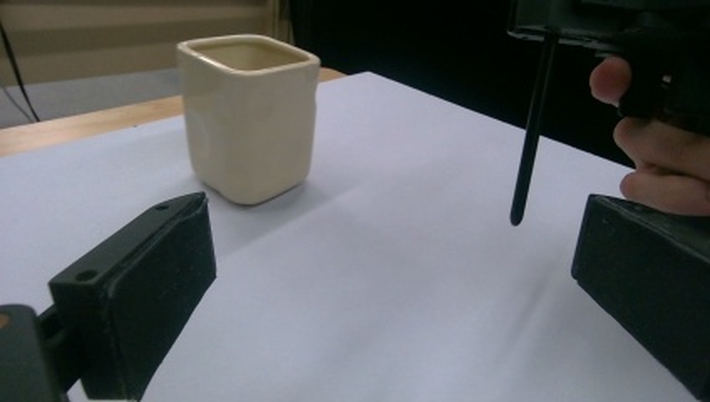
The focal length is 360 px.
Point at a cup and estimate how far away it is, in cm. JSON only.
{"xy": [246, 74], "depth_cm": 22.3}
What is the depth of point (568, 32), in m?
0.145
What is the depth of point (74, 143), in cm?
32.5
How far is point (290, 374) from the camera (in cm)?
18.6
